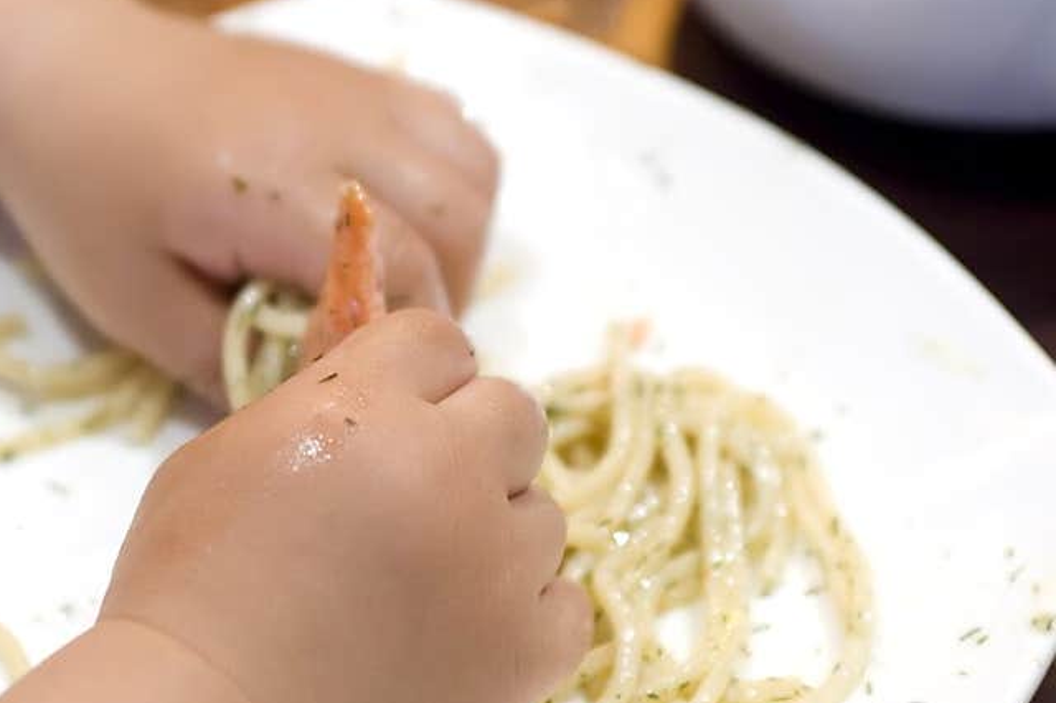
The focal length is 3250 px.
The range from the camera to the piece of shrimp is 48.6 cm.
